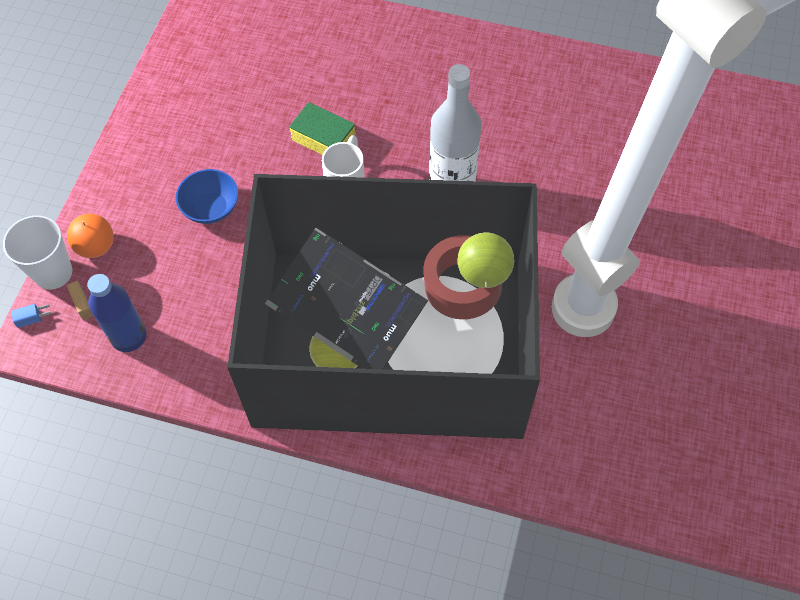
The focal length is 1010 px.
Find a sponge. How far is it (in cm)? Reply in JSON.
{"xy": [320, 128], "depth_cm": 169.2}
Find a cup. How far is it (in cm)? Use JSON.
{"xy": [36, 246], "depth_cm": 159.2}
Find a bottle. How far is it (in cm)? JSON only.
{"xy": [455, 132], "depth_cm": 148.3}
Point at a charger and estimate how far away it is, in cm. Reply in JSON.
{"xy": [28, 315], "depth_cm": 155.4}
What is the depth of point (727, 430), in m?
1.480
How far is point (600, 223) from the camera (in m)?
1.339
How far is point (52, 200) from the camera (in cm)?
256.2
